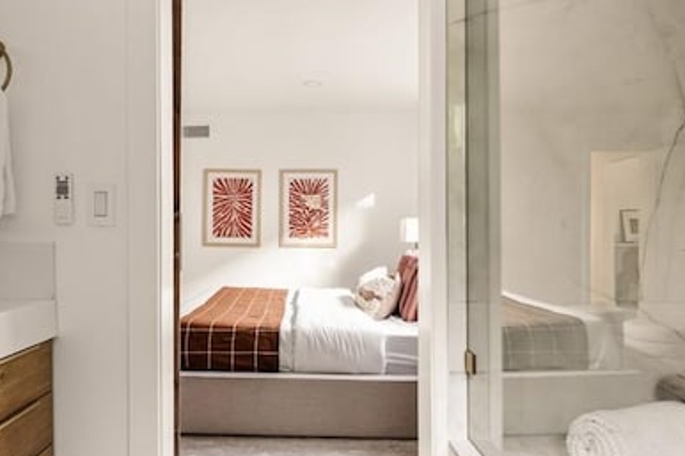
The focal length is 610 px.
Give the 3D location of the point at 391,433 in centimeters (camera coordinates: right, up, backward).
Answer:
(25, -106, -315)

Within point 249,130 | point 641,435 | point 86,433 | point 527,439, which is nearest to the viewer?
point 641,435

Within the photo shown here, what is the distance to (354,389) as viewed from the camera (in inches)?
125

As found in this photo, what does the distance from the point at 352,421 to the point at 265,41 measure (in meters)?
2.38

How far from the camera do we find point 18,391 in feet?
4.74

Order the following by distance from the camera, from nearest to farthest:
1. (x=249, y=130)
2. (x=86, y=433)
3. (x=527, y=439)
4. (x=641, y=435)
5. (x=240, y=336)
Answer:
(x=641, y=435)
(x=527, y=439)
(x=86, y=433)
(x=240, y=336)
(x=249, y=130)

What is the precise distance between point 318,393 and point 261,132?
11.8 feet

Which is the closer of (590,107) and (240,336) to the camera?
(590,107)

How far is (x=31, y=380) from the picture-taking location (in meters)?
1.52

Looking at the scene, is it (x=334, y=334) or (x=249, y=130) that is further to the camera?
(x=249, y=130)

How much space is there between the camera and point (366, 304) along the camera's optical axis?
4.06m

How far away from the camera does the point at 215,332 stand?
3275 mm

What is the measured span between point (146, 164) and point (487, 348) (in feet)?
3.46

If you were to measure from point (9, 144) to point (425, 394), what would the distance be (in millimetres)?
1392

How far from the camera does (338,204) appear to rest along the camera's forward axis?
6189 millimetres

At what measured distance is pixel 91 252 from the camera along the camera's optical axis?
1683 mm

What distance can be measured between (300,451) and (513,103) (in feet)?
6.96

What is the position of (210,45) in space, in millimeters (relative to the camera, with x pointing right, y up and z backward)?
(-869, 1193, -3926)

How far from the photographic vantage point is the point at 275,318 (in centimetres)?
366

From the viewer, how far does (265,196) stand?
6.18 m

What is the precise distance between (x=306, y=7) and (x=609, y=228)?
250 centimetres

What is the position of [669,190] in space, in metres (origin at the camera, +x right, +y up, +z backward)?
(0.54, 0.06, -1.07)

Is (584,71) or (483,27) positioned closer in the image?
(584,71)
